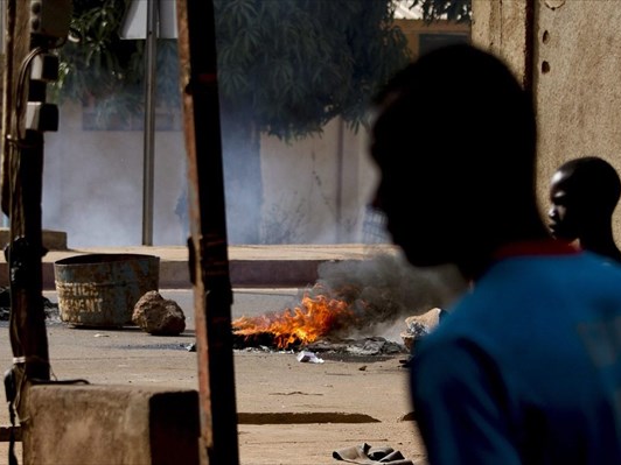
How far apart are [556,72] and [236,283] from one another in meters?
10.6

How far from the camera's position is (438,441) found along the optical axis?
241 centimetres

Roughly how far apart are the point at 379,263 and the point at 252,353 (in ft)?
6.61

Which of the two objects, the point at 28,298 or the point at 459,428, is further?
the point at 28,298

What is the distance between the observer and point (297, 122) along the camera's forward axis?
34.7 m

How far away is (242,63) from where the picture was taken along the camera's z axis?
32513 millimetres

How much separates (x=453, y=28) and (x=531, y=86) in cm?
2738

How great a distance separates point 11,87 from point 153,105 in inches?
720

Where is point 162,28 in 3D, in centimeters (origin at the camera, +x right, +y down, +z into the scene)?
(-150, -208, 2383)

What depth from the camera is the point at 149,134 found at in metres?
25.4

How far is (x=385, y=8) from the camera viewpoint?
35.0m

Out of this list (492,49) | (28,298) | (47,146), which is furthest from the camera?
(47,146)

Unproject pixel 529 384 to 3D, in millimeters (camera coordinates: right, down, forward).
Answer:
(227, 158, 2434)

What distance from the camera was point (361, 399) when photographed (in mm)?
11900

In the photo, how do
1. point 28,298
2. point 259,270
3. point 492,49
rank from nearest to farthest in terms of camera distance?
point 28,298 < point 492,49 < point 259,270

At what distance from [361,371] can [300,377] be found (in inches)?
22.2

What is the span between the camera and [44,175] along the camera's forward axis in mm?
36252

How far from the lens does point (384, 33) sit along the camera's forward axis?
34874 mm

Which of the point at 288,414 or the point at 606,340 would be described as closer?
the point at 606,340

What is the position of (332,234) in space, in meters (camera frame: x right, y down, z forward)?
(0.35, 0.04, 38.43)

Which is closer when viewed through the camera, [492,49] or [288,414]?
[288,414]

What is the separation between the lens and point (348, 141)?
38.0 meters

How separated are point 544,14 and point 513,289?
36.6 feet
